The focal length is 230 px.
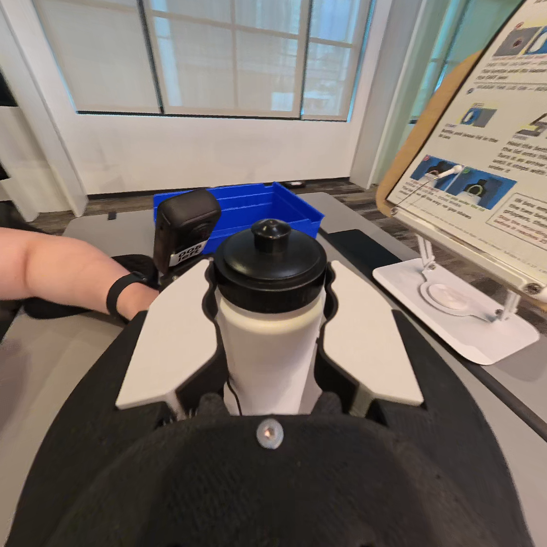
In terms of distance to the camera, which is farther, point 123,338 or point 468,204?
point 468,204

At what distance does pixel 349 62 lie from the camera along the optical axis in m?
2.668

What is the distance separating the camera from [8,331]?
1.063 feet

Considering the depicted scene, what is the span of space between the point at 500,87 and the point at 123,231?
707 millimetres

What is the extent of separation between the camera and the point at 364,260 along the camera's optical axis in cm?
50.6

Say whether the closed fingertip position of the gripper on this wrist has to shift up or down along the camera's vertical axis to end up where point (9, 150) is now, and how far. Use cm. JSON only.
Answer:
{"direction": "up", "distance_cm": 96.9}

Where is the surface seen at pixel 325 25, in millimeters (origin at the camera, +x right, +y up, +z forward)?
(542, 2582, 2392)

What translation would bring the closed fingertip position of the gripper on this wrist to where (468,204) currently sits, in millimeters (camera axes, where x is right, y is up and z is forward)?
(255, 84, 153)

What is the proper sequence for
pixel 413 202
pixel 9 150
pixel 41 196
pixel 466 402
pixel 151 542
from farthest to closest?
pixel 41 196
pixel 9 150
pixel 413 202
pixel 466 402
pixel 151 542

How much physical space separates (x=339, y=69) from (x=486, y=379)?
137.25 inches

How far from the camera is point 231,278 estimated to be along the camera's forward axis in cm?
11.7

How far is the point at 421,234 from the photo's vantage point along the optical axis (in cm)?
34.2

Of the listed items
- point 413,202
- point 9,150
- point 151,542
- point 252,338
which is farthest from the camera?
point 9,150

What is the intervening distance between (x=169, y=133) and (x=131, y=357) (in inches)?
113.97

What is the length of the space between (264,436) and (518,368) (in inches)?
17.43

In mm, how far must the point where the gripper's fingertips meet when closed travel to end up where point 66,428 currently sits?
111

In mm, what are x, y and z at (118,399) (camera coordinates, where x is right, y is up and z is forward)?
(-41, -33, 60)

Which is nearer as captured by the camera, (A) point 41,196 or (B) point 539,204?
(B) point 539,204

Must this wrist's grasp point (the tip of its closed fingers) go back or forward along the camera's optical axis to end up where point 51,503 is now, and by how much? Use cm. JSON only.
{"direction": "back", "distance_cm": 10.2}

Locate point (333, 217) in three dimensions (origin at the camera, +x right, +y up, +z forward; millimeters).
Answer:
(176, 163, 672)

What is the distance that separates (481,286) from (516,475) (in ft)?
6.113

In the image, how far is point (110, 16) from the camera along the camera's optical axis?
1.828m

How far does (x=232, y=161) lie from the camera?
2.737 meters

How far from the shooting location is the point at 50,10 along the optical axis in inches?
67.08

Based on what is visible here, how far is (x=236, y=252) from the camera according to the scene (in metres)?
0.126

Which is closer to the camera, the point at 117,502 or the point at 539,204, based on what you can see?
the point at 117,502

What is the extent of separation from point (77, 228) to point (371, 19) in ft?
11.684
